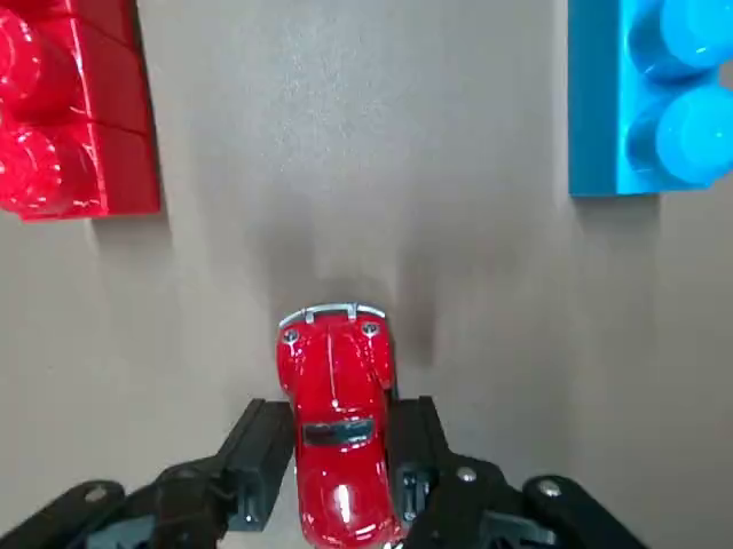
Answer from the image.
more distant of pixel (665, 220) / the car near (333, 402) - Pixel (665, 220).
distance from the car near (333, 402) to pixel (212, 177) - 104 millimetres.
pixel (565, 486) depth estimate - 94 millimetres.
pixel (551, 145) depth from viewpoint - 176 millimetres.
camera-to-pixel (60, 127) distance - 139 millimetres.
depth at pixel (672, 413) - 195 millimetres.
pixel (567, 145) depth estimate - 176 millimetres.
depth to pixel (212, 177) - 180 millimetres.
